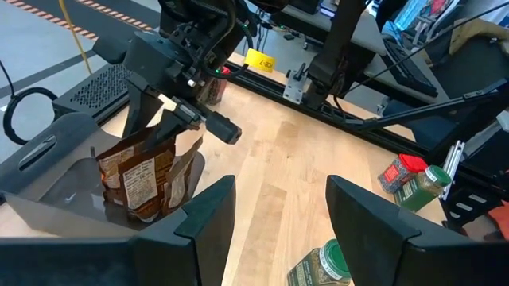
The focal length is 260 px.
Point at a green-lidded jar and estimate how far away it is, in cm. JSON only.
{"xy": [423, 187], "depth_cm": 49.9}
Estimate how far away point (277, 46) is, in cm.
323.7
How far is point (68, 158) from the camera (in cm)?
36.7
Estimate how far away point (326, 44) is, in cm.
57.2
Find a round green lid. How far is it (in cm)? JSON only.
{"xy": [442, 179], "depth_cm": 48.4}
